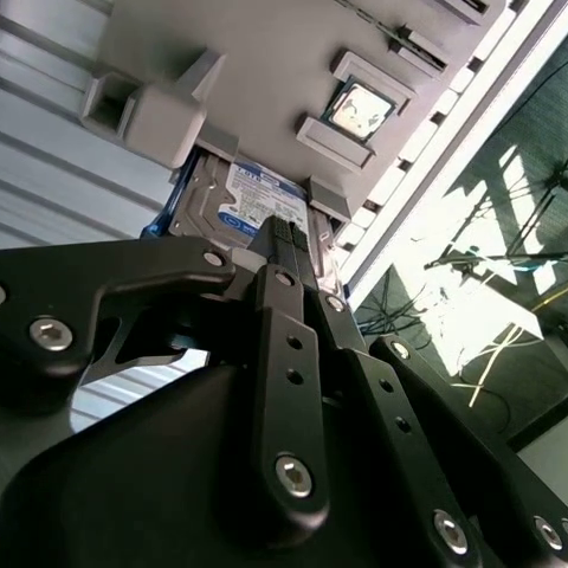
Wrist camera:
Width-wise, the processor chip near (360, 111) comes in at 3.5 centimeters.
